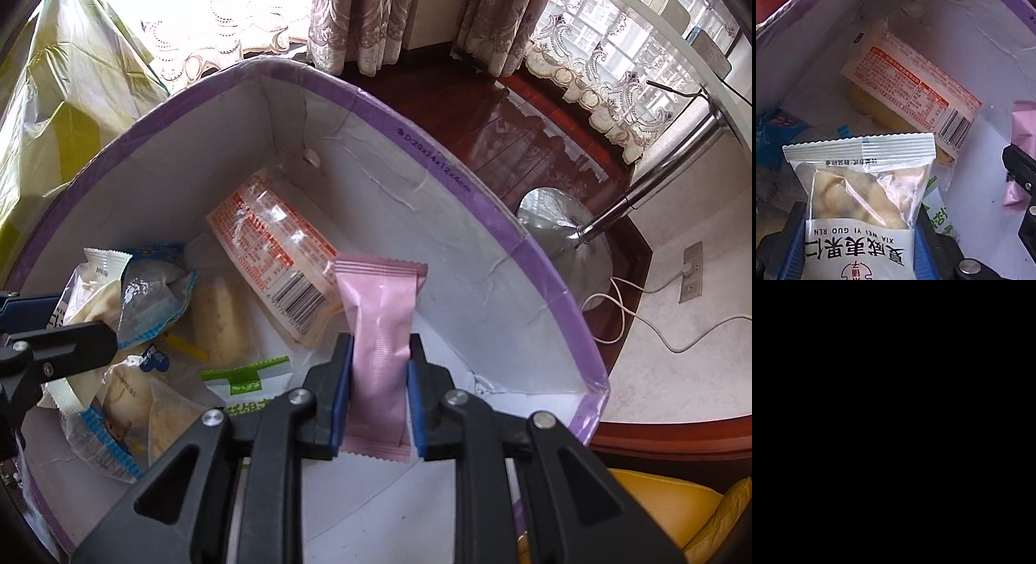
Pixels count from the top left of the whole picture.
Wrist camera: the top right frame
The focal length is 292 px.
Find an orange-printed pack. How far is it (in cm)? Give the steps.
Location: (910, 83)
Edge pixels: (854, 50), (963, 140)
Size in pixels = sqrt((963 - 854)^2 + (140 - 50)^2) = 141 px
Real size: about 9.9 cm
Distance = focal length * real size / size in pixels = 292 * 9.9 / 141 = 20.5 cm
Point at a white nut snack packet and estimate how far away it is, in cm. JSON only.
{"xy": [860, 225], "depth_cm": 10.5}
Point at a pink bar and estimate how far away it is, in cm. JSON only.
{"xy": [1028, 135], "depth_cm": 16.7}
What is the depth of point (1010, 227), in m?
0.25
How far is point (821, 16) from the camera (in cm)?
14.1
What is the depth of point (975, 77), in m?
0.23
